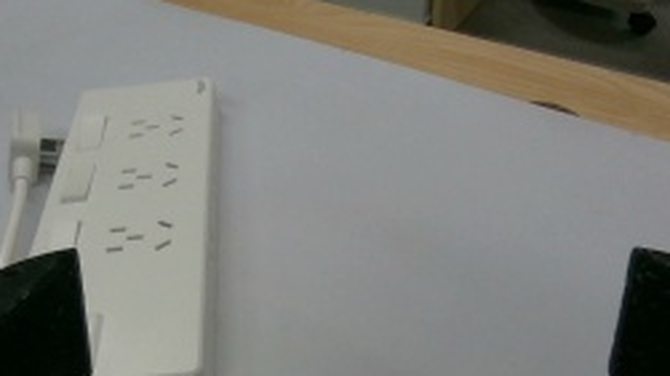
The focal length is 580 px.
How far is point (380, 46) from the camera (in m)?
0.469
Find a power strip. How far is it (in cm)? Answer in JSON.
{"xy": [129, 204], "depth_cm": 29.5}
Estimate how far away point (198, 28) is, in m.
0.472
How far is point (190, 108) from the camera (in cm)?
34.9
